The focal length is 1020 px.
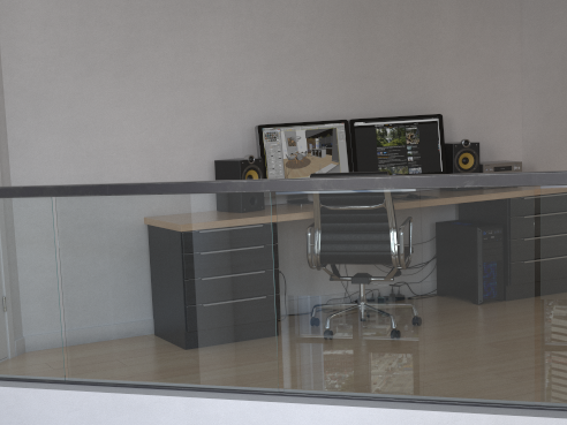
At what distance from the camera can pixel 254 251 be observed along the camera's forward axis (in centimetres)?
420

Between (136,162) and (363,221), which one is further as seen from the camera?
(136,162)

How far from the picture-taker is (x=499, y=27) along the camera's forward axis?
7604mm

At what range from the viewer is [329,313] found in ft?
13.6

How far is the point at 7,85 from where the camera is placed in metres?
5.92

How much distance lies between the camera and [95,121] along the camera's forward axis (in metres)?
6.19

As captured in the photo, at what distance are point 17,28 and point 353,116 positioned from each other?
2.36 metres

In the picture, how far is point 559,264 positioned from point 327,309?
90cm

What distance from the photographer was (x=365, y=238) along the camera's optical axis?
4.07m

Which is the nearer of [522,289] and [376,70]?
[522,289]

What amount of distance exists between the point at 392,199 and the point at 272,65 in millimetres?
2914

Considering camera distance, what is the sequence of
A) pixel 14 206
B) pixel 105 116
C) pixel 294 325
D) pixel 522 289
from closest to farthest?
pixel 522 289 < pixel 294 325 < pixel 14 206 < pixel 105 116

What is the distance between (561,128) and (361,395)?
3.89 meters

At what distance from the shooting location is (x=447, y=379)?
403 centimetres

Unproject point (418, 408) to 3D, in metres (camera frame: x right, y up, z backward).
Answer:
(0.52, -0.76, -4.00)

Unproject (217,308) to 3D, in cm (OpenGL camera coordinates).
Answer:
(-28, -40, -428)

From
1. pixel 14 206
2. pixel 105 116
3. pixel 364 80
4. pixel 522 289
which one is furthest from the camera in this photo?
pixel 364 80

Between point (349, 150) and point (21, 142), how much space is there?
2206 millimetres

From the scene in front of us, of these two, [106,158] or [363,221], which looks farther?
[106,158]

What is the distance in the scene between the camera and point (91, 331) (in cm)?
446

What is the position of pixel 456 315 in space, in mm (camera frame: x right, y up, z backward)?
(664, -397, -3996)

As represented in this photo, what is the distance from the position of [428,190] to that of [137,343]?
4.65ft

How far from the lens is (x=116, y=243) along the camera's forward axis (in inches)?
172
